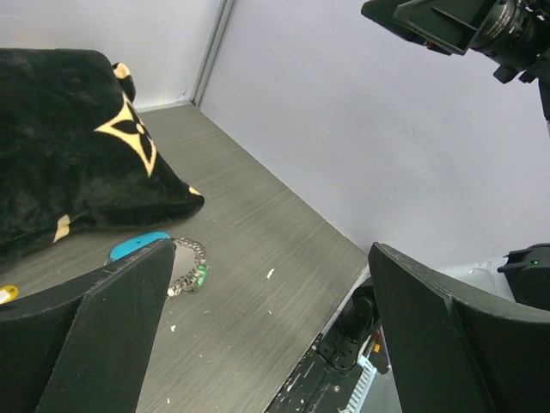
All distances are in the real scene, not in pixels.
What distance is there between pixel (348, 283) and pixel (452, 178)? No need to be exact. 343 mm
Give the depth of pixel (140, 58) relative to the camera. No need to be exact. 822 mm
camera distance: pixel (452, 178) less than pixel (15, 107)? no
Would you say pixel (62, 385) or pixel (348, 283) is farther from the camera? pixel (348, 283)
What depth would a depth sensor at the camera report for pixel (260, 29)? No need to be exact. 889 mm
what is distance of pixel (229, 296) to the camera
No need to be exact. 630 mm
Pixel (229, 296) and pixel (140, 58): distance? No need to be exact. 616 mm
